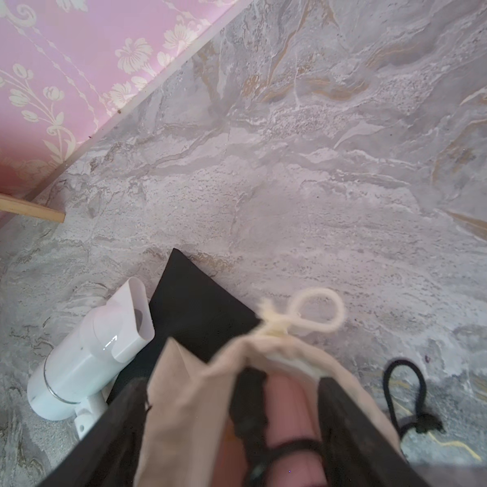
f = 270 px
Q: how far forward must the claw go to be level with the white plastic hair dryer
I need it in cm. Just the number.
A: 12
Q: By how much, and which way, is the white plastic hair dryer off to the side of the gripper? I need it in cm.
A: left by 12
